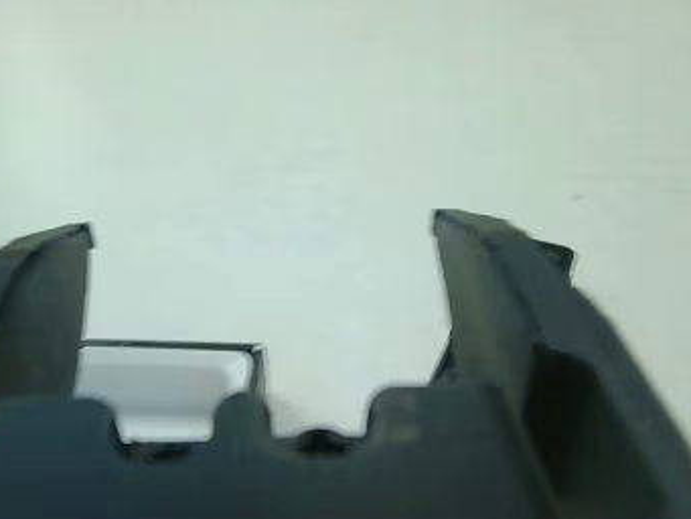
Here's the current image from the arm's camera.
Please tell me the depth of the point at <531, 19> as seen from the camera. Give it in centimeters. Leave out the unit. 49.4
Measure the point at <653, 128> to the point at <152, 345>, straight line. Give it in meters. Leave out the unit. 0.291
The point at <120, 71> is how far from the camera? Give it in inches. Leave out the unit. 17.6
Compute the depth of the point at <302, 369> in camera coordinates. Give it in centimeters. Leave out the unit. 21.0
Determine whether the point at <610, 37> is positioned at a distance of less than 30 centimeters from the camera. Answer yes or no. No
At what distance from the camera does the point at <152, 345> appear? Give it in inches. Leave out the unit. 7.3
